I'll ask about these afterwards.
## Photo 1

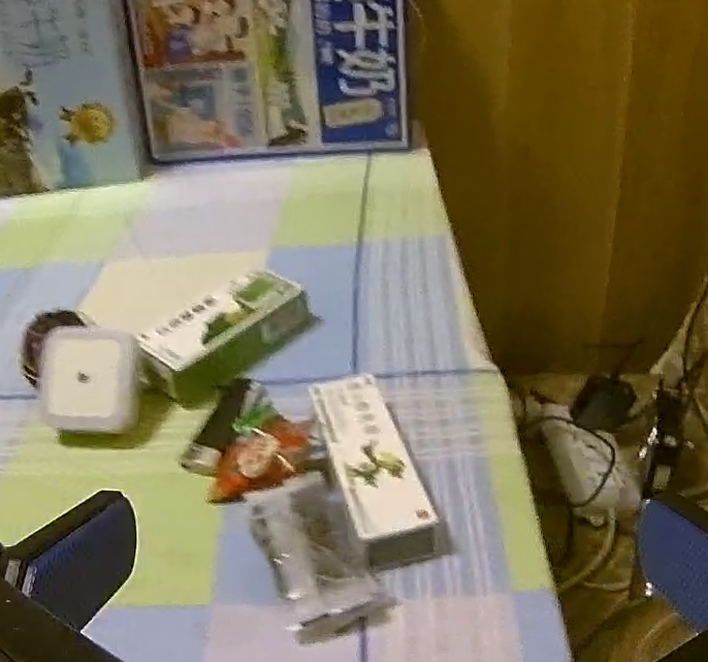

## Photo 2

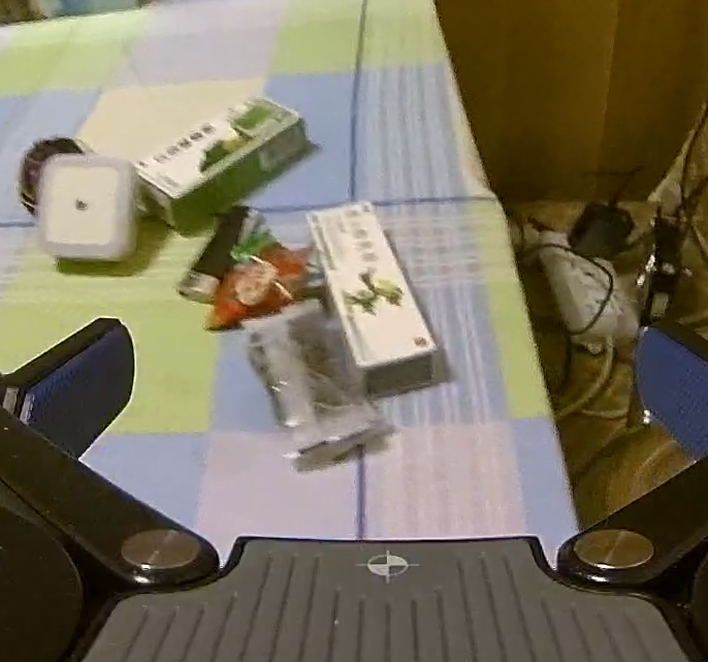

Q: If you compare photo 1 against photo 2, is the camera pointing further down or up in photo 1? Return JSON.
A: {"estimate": "up"}
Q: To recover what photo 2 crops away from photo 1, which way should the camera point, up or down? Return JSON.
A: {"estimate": "up"}
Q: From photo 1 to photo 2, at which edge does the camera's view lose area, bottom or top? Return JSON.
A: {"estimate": "top"}
